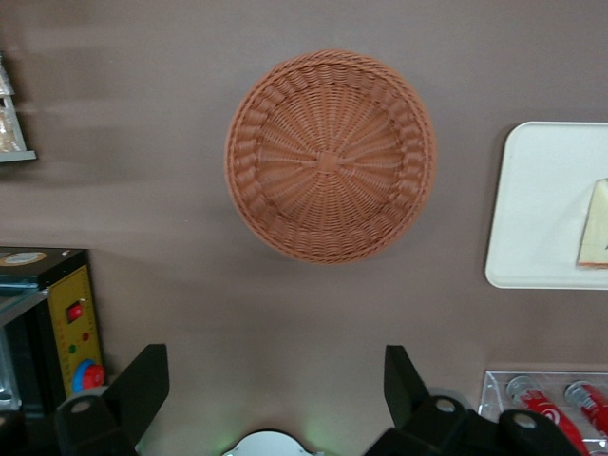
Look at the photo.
The camera sees the point at (437, 250) at a depth of 23.8 inches.
The point at (285, 438) lies at a distance from the point at (495, 394) of about 15.7 inches.
The point at (437, 250) and the point at (237, 205) sit about 13.0 inches from each other.
The depth at the point at (513, 178) is 22.3 inches.
The 3D distance between the point at (26, 81) and the point at (263, 135) comes to 14.1 inches.
Seen from the camera, the point at (26, 81) lies at a depth of 21.3 inches.
The distance from the camera to the point at (263, 135) is 21.3 inches.
In the comparison between the point at (285, 438) and the point at (237, 205), the closer to the camera is the point at (237, 205).
